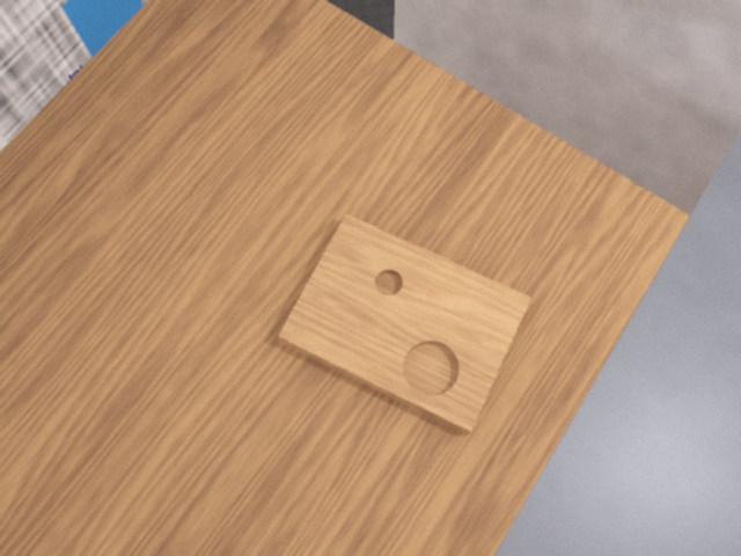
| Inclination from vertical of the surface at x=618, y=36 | 0 deg |
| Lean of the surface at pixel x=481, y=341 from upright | 90 deg |
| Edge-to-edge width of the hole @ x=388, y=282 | 0.016 meters |
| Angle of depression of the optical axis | 71 deg |
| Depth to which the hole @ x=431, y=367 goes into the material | 0.007 meters |
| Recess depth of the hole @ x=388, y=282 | 0.007 meters |
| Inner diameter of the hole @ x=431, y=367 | 0.030 meters |
